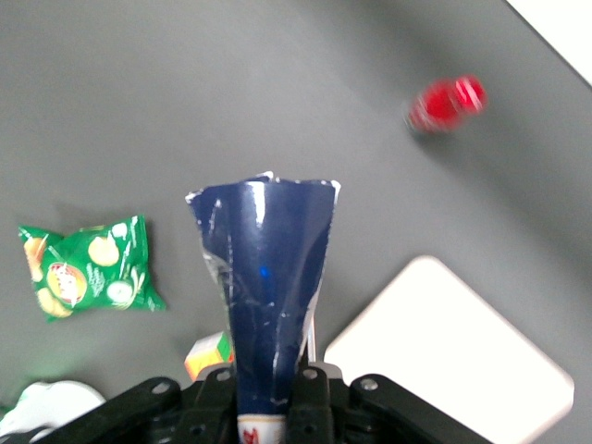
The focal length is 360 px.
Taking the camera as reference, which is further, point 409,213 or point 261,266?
point 409,213

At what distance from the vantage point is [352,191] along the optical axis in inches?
18.55

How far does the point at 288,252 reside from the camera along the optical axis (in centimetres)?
10.7

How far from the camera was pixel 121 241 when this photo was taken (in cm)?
44.2

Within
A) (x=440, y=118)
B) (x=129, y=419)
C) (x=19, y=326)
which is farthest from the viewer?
(x=19, y=326)

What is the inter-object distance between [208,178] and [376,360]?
0.326 m

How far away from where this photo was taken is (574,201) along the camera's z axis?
0.469 m

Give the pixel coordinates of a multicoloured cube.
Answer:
(208,353)

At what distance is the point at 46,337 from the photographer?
1.695 feet

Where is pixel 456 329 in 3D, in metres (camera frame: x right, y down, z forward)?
(0.206, 0.134, 0.466)

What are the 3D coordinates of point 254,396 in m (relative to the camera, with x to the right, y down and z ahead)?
(-0.013, 0.049, 0.103)

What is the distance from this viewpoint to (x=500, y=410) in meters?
0.488

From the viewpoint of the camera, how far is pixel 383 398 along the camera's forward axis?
0.102 m

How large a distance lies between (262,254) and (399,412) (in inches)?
2.23

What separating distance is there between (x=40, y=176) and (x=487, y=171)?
58.8 centimetres

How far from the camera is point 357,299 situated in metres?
0.499

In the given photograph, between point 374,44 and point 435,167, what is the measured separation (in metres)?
0.175

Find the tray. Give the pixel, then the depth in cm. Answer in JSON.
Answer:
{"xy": [452, 356], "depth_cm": 47.3}

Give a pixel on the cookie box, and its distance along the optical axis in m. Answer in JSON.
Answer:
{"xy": [267, 288], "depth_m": 0.106}

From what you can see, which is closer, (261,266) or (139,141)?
(261,266)
